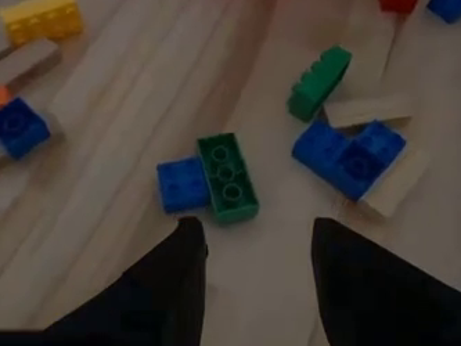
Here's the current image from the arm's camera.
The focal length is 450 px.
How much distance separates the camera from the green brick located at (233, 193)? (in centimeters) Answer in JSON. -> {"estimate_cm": 32.1}
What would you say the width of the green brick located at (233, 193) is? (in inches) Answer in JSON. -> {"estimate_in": 1.1}
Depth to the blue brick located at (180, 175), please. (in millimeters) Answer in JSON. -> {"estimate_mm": 325}
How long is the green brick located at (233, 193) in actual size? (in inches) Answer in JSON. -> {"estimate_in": 2.7}
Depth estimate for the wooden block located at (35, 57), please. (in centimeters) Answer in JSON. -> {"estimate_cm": 37.8}
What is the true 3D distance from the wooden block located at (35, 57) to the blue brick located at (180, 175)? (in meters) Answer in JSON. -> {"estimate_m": 0.170}
